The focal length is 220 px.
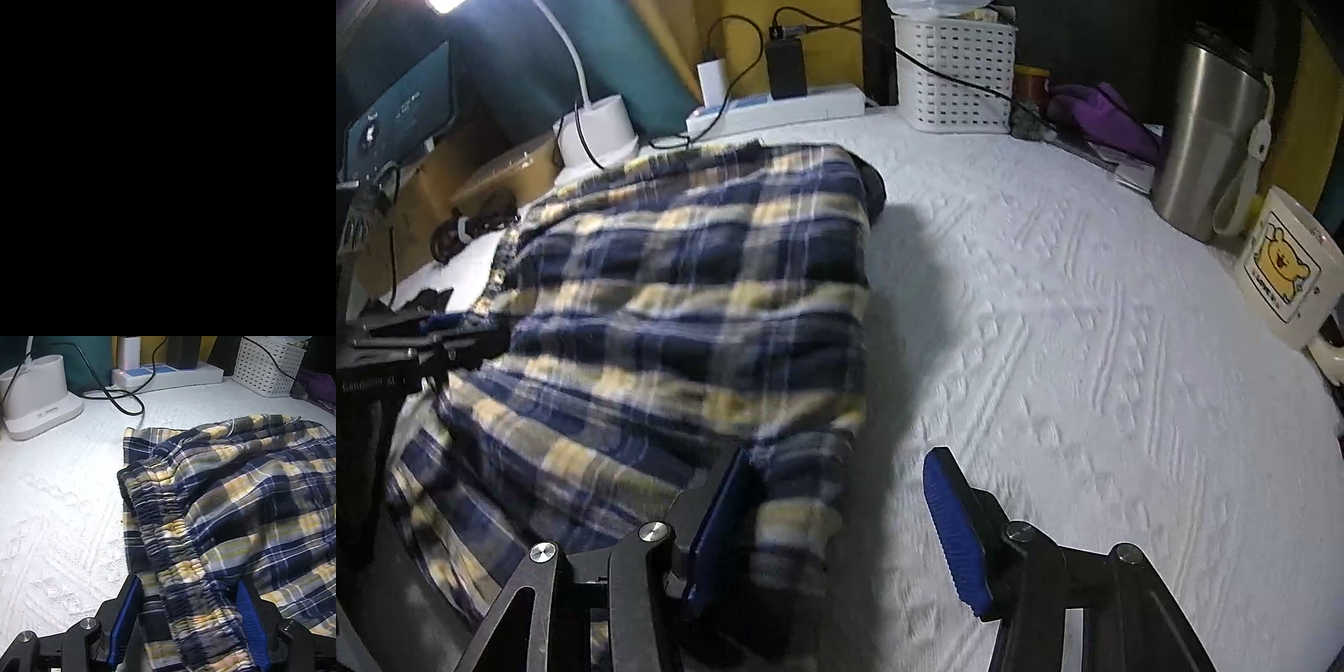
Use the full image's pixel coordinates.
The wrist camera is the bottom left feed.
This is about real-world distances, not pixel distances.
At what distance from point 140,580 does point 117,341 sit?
1.110ft

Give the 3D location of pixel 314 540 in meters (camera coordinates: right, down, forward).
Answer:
(0.099, 0.022, 0.125)

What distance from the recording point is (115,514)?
0.160 m

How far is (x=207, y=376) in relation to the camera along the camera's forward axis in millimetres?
340

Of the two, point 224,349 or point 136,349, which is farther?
point 224,349

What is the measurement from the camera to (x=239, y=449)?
0.139 m

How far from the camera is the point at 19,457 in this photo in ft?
0.639

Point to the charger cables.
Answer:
[117, 397]

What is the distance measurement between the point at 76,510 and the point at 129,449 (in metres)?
0.065

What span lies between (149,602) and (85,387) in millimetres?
314

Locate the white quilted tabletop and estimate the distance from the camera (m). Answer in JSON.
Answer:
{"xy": [44, 539], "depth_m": 0.140}

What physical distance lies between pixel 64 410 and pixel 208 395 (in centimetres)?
21.1

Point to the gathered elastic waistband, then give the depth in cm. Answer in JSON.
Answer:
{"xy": [175, 561], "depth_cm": 11.0}

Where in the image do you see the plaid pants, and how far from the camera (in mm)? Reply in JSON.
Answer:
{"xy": [262, 517], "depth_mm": 120}

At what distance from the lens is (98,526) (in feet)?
0.496

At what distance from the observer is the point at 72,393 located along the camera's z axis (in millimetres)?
270

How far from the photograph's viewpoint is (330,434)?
0.192m

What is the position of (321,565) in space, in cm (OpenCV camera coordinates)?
(10.6, 4.0, 12.2)

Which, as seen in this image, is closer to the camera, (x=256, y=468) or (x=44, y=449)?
(x=256, y=468)

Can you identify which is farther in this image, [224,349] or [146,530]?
[224,349]

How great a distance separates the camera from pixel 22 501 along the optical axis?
15.9 cm
